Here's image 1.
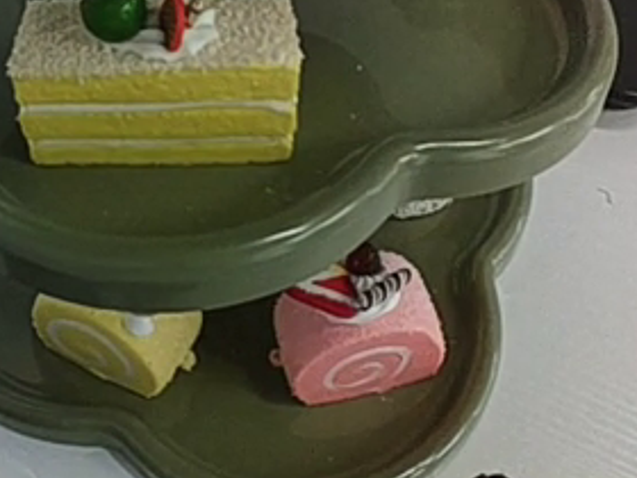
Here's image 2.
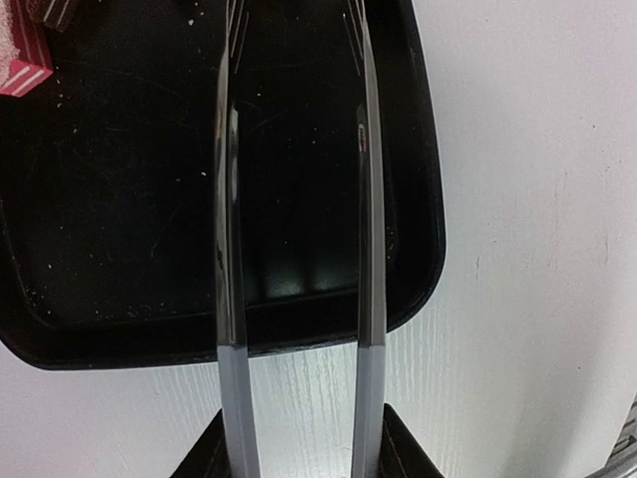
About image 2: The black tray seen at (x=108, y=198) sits 6.0 inches from the camera.
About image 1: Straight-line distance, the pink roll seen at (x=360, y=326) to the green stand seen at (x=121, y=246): 4.6 inches.
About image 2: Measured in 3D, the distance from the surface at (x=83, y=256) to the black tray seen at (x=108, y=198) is 1.4 inches.
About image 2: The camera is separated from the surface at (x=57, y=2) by 4.4 inches.
